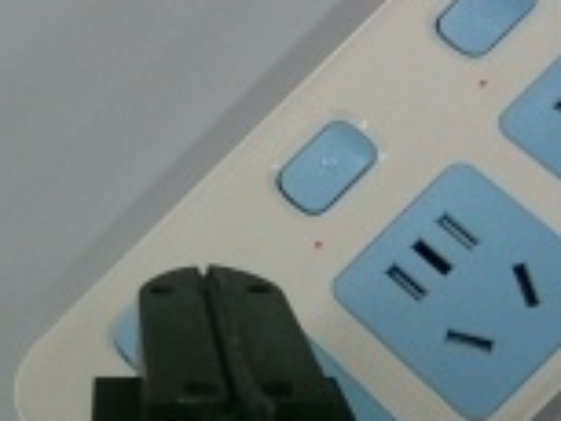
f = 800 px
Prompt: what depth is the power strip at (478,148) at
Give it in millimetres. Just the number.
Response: 152

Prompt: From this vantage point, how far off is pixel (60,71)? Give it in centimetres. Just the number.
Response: 19.6

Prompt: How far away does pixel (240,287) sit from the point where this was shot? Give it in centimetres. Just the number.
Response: 11.3

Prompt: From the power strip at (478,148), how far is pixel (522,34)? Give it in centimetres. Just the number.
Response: 2.4

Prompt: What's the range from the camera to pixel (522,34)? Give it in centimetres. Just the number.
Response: 15.9

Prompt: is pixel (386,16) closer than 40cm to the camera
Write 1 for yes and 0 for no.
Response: 1

